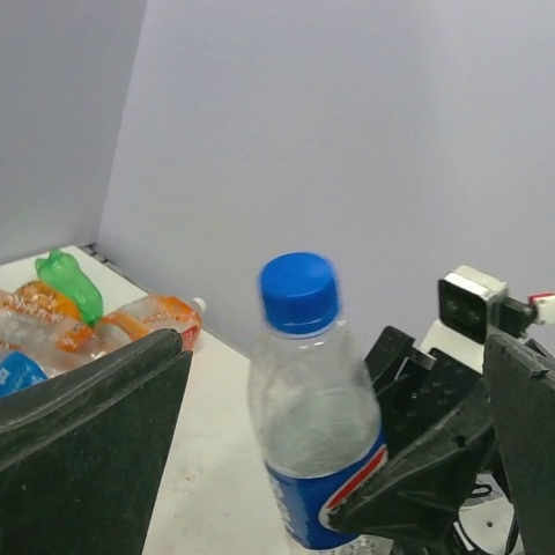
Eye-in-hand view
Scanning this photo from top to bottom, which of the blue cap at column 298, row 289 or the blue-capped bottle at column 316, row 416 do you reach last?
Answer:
the blue-capped bottle
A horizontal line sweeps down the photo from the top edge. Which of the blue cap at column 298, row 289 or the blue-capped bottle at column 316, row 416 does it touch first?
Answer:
the blue cap
